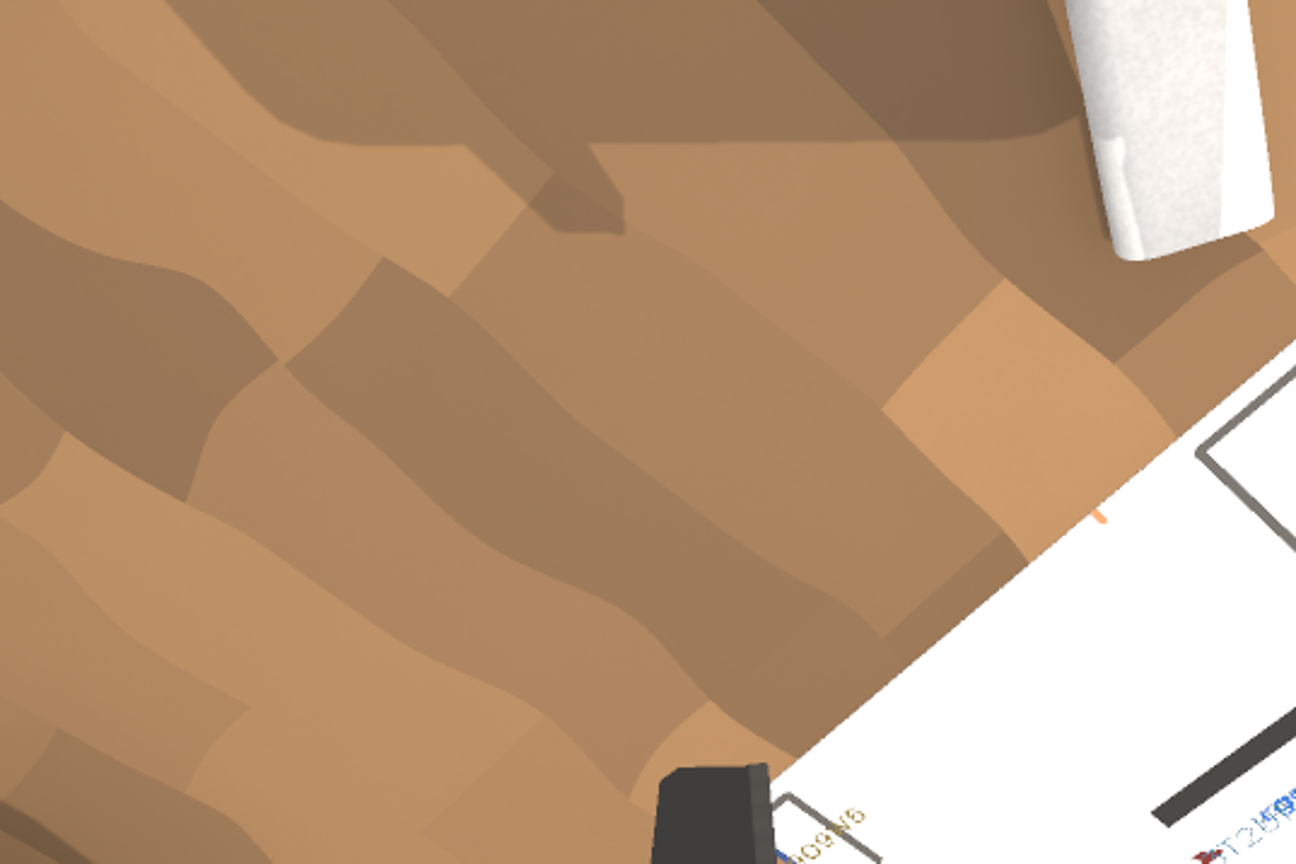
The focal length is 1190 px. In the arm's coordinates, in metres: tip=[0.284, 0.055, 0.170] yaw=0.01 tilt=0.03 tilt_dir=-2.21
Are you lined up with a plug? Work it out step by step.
Plug: pixel (1174, 119)
Going straight down, the gripper lands at: (957, 359)
Offset right in the picture ≈ 0.019 m
Offset up in the picture ≈ 0.030 m
Picture right, in the arm's axes = (cos(yaw), sin(yaw)) = (cos(0.01), sin(0.01)) = (1.000, 0.010)
Picture up, in the arm's axes = (-sin(yaw), cos(yaw)) = (-0.010, 1.000)
Move = offset right × picture right + offset up × picture up = 0.019 × (1.000, 0.010) + 0.030 × (-0.010, 1.000) = (0.019, 0.030) m
Goal = tip + move = (0.284, 0.055) + (0.019, 0.030) = (0.303, 0.085) m
Length of the move = √(0.019² + 0.030²) = 0.036 m
Lined up (within 0.02 m)? 0.036 ≥ 0.02, so no
